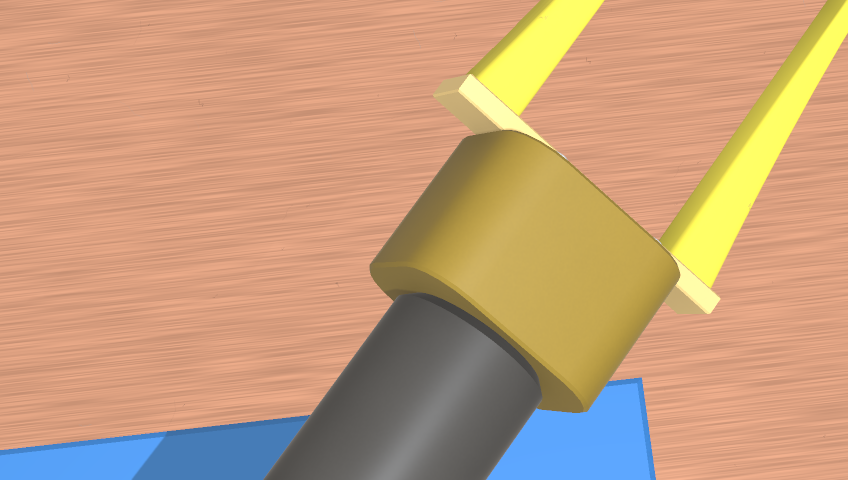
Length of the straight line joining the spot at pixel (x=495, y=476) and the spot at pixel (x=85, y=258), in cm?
The distance separating the spot at pixel (x=495, y=476) and the spot at pixel (x=85, y=258) is roughly 93 cm.

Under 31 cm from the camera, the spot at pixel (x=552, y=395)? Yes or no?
no

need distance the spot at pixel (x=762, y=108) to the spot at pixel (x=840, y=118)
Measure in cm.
The Euclidean distance from the spot at pixel (x=762, y=108) to the spot at pixel (x=840, y=118) measures 104 cm.

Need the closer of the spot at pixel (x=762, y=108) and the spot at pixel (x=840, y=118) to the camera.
Between the spot at pixel (x=762, y=108) and the spot at pixel (x=840, y=118), the one that comes first in depth is the spot at pixel (x=762, y=108).

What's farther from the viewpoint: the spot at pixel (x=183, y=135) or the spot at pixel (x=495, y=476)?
When the spot at pixel (x=183, y=135) and the spot at pixel (x=495, y=476) are compared by camera distance, the farther is the spot at pixel (x=183, y=135).

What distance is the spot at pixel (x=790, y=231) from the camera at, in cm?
The camera sees the spot at pixel (x=790, y=231) at a depth of 162 cm.

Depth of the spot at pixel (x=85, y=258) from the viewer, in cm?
In this image, the depth of the spot at pixel (x=85, y=258) is roughly 162 cm.

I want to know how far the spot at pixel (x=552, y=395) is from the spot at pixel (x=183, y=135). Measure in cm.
From the spot at pixel (x=552, y=395) to the spot at pixel (x=183, y=135) it is 108 cm.

